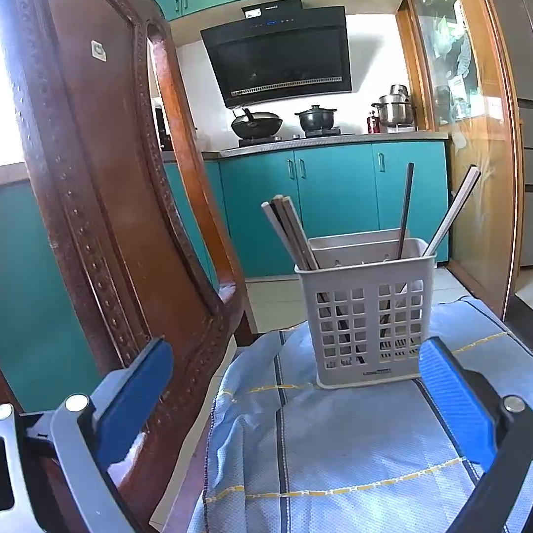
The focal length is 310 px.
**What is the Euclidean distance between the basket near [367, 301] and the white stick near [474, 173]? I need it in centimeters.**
16.0 cm.

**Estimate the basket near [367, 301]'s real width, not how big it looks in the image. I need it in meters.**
0.130 m.

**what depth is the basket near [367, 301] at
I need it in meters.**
0.295 m.

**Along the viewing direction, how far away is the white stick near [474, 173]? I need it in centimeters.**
22.2 cm.

